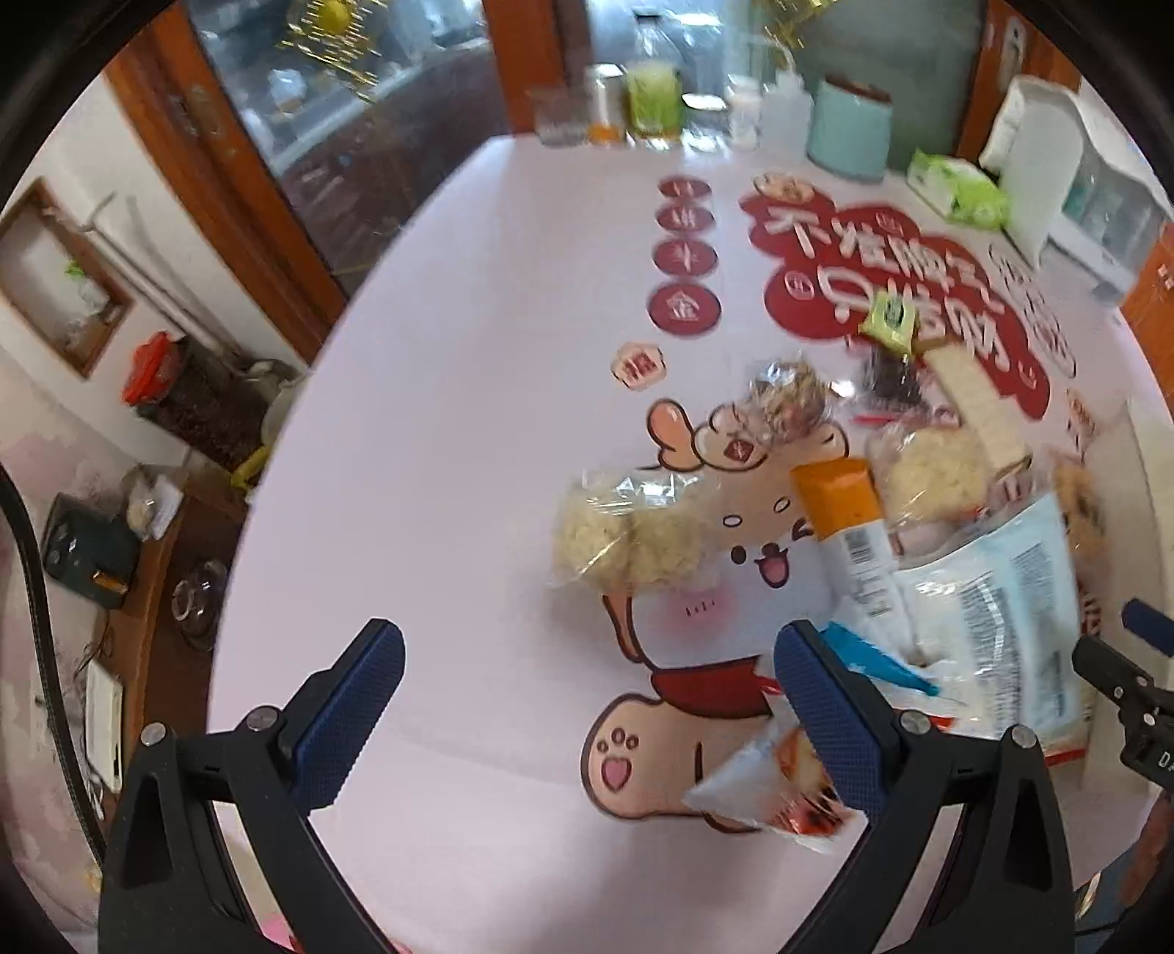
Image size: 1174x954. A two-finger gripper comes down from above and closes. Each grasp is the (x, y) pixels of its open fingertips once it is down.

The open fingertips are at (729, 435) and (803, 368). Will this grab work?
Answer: Yes

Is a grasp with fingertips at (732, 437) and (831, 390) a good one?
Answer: Yes

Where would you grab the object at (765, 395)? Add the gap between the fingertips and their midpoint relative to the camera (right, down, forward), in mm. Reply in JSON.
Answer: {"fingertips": [[734, 385], [834, 435]], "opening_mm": 68, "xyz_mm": [118, -52, 245]}

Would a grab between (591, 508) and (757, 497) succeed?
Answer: No

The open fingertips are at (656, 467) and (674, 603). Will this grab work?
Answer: Yes

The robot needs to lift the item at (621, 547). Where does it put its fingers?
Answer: [[629, 473], [652, 608]]

